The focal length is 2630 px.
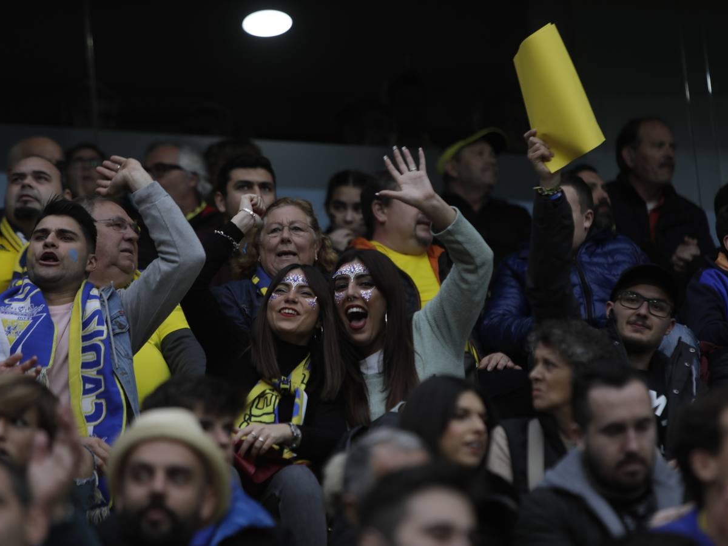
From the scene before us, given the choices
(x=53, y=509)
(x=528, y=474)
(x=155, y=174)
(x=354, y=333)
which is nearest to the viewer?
(x=53, y=509)

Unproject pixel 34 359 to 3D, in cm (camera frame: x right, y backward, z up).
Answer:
(-125, -997, -33)

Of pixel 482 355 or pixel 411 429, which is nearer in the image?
pixel 411 429

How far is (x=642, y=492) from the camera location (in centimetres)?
893

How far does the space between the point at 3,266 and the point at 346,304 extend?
264 centimetres

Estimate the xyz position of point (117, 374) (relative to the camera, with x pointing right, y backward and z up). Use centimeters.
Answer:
(-101, -1081, -42)

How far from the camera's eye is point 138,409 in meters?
10.9

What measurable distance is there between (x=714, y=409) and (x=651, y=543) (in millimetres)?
1194

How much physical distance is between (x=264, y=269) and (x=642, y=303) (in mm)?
2058

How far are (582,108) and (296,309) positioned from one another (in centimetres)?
158

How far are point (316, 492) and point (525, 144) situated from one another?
9410 mm

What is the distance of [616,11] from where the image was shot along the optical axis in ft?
65.5

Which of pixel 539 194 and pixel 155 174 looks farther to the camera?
pixel 155 174

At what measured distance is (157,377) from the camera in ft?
39.0

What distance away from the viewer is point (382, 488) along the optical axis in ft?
24.8

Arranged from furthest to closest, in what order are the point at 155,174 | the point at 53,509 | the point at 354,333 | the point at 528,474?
the point at 155,174 → the point at 354,333 → the point at 528,474 → the point at 53,509

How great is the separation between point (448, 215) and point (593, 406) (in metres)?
2.25

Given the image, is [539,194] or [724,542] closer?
[724,542]

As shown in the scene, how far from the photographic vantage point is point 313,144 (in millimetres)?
19016

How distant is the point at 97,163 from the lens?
51.9ft

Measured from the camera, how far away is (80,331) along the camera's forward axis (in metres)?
10.8

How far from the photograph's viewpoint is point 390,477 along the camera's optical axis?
7.62m

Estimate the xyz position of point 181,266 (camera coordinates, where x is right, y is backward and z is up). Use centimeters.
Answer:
(-77, -1109, 3)
